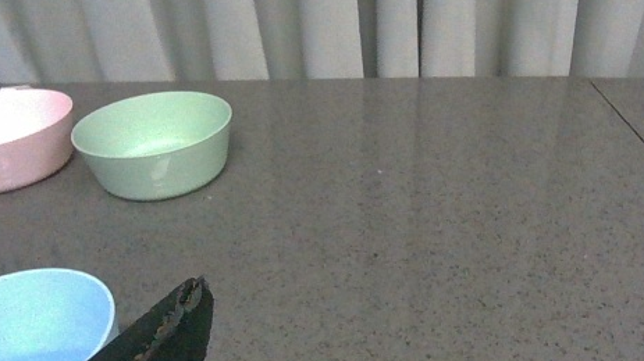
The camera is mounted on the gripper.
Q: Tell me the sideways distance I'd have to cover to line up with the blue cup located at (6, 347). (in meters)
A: left by 0.159 m
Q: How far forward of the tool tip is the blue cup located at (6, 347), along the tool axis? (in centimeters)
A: approx. 8.0 cm
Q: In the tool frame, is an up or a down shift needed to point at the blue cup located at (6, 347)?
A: down
